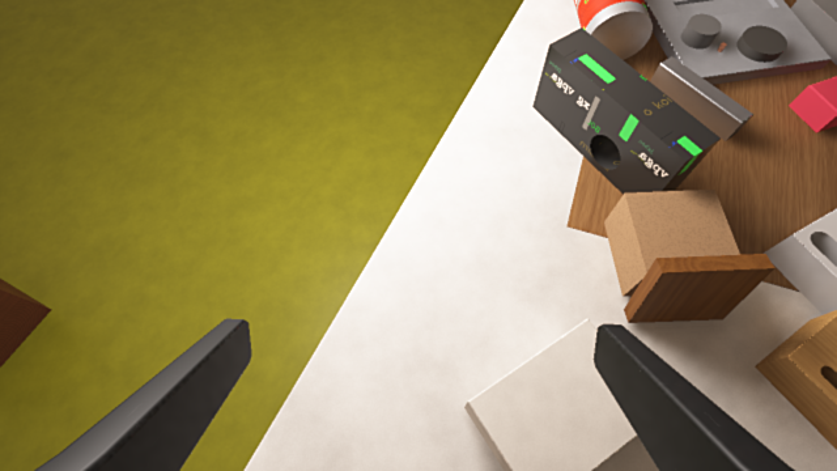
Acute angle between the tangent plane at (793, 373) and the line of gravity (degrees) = 1 degree
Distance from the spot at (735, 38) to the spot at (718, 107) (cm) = 12.7cm
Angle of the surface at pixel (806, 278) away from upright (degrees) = 0 degrees
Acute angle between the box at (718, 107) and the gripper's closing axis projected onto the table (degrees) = 54 degrees
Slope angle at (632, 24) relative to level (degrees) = 90 degrees
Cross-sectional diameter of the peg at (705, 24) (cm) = 3.3cm
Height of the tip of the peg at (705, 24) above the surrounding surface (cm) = 1.9cm
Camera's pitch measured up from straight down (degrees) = 27 degrees
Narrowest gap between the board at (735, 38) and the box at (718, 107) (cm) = 0.8cm
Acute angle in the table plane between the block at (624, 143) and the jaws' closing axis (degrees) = 56 degrees
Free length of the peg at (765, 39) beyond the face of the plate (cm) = 1.1cm
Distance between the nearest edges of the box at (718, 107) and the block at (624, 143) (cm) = 8.5cm
